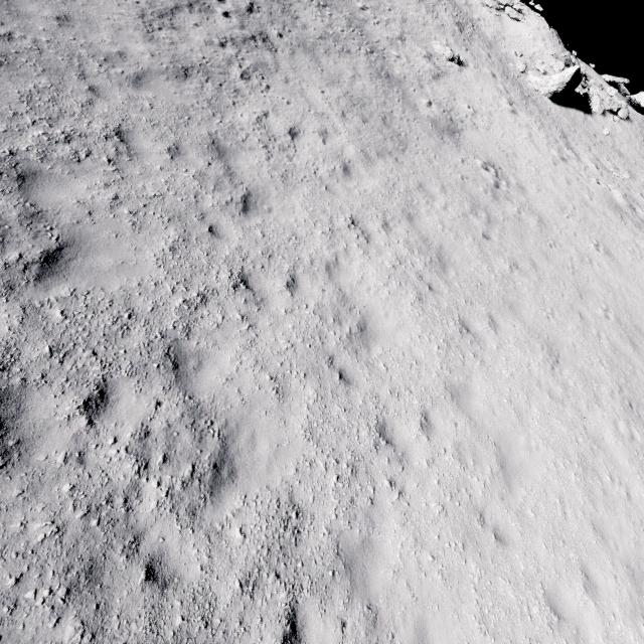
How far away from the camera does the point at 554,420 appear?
26.6 ft

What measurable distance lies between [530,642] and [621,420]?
21.1ft

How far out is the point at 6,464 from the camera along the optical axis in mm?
3775

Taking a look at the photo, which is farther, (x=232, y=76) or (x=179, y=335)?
(x=232, y=76)

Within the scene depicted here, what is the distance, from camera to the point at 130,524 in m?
4.09

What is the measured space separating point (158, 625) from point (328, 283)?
20.7 feet

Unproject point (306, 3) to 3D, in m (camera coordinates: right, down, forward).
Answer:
(-0.77, -15.76, 15.93)

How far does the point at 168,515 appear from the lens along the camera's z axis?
4301mm

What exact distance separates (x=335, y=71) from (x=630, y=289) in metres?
15.2

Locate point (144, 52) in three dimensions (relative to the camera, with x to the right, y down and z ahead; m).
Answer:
(-4.68, -7.10, 8.49)

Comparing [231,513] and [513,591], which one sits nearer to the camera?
[231,513]

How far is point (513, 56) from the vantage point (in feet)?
86.6

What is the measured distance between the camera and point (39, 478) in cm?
387

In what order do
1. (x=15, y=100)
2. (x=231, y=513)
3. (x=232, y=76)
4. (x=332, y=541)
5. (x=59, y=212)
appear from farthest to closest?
1. (x=232, y=76)
2. (x=15, y=100)
3. (x=59, y=212)
4. (x=332, y=541)
5. (x=231, y=513)

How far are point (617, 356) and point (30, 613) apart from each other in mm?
14403

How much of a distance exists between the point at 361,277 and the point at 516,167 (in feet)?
43.5

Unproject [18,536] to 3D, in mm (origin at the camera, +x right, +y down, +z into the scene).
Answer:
(-3347, 2370, 3553)

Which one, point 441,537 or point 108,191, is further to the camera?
point 108,191

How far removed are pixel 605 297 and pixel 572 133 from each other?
60.7ft

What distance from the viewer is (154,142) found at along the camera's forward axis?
7227mm

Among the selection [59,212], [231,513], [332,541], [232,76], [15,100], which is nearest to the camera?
[231,513]

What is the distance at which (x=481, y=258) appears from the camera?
10.7 meters

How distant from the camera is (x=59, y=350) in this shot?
4.57m
